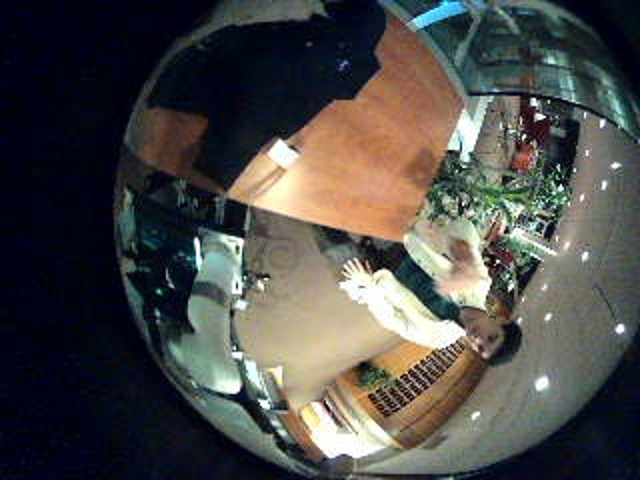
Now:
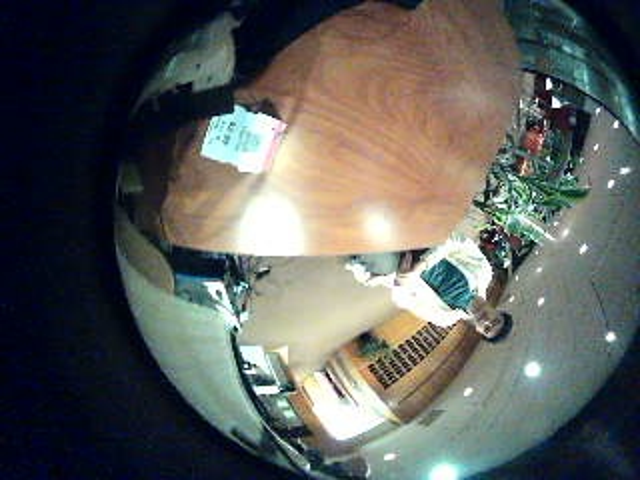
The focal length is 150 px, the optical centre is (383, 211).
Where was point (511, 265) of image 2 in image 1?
[516, 287]
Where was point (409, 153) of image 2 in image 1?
[348, 171]
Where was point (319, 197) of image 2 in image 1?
[305, 188]
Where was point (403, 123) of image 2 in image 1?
[342, 157]
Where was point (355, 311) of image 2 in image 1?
[352, 336]
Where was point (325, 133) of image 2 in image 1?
[307, 163]
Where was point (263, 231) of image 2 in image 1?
[280, 200]
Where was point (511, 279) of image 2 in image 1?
[517, 301]
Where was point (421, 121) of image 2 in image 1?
[352, 155]
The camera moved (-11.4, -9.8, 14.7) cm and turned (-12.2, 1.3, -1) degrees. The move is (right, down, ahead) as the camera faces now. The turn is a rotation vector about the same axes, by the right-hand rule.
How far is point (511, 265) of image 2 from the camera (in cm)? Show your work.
Same point in image 1: (516, 287)
Lens distortion: too large to triangulate
Estimated depth ≈ 526.9 cm
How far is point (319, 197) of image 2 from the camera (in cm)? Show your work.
Same point in image 1: (305, 188)
Lens distortion: too large to triangulate
Estimated depth ≈ 12.2 cm
